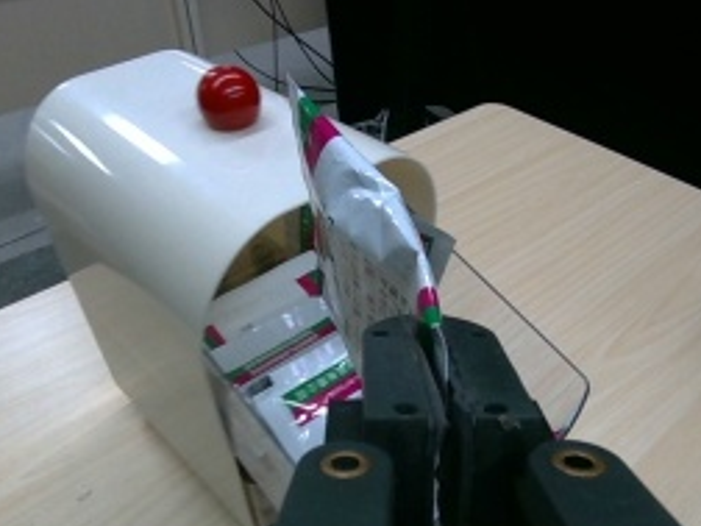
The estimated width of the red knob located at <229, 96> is 2.4 centimetres.
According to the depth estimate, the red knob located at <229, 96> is 24.0 centimetres from the camera.
